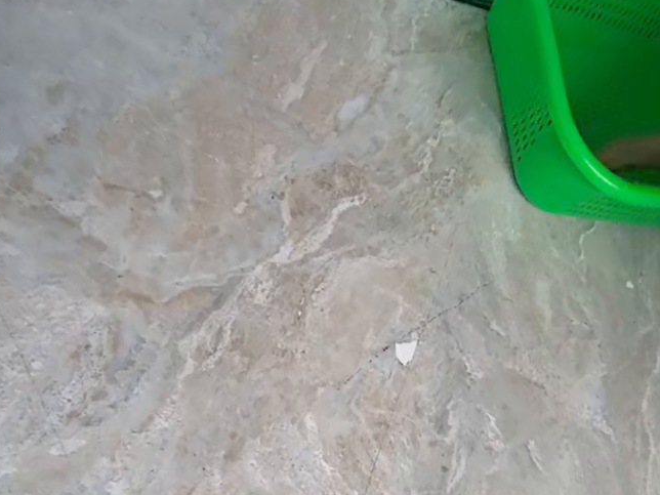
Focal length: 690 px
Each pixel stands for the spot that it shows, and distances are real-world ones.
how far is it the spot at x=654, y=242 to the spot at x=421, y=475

34.3 centimetres

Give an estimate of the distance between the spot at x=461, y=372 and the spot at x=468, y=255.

9.1 centimetres

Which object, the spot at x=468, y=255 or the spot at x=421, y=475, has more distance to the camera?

The spot at x=468, y=255

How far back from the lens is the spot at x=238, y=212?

46.6 centimetres

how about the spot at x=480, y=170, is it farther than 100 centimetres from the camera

No

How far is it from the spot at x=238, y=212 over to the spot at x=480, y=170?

21.7 centimetres

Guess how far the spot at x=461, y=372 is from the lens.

48.8 centimetres

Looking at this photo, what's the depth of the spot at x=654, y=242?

63.3 centimetres

